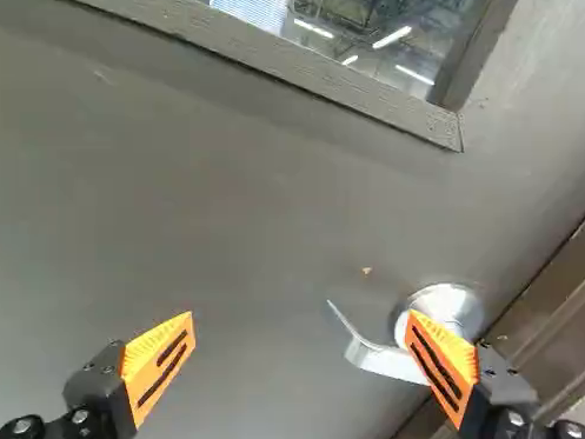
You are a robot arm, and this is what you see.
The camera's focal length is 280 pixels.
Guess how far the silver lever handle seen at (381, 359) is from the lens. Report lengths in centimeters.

~19.6 cm

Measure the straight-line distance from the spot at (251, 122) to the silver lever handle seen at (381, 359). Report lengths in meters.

~0.192 m

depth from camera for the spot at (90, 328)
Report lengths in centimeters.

~25.7 cm

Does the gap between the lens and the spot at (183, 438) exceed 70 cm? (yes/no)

no

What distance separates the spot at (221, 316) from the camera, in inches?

~10.1 in

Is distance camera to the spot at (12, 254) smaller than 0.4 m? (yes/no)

yes

